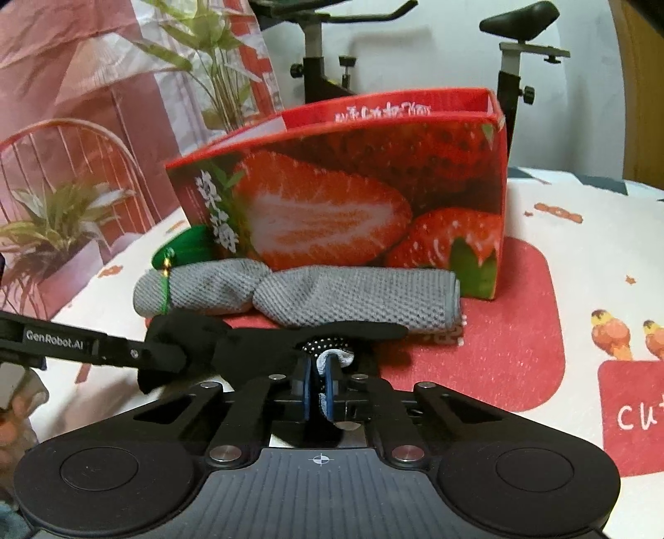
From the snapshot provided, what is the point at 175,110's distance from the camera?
53.9cm

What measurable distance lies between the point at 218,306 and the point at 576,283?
0.296 m

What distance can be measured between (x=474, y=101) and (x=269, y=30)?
3.795 ft

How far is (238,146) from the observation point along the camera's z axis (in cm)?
21.8

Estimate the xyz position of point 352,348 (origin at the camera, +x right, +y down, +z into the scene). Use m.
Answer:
(0.018, 0.029, 0.154)

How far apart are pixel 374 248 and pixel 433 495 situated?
0.632 ft

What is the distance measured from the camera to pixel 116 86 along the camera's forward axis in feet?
1.320

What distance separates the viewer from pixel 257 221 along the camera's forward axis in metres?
0.265

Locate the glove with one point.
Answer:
(257, 339)

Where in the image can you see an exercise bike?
(527, 49)

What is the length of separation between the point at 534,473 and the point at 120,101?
2.273 ft

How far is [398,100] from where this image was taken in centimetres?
32.7

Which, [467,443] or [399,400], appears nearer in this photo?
[467,443]

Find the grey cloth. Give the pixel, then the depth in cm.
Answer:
[315,294], 21.6 cm

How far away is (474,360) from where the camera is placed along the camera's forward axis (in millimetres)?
168

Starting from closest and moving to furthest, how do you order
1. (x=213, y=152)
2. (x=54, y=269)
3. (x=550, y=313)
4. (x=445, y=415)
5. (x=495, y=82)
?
(x=445, y=415) < (x=550, y=313) < (x=213, y=152) < (x=54, y=269) < (x=495, y=82)

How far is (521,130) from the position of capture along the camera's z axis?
2.695 ft

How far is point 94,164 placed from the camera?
1.374 feet

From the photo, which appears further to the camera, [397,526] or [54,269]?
[54,269]

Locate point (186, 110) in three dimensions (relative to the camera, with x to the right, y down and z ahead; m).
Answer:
(-0.291, -0.401, 0.562)
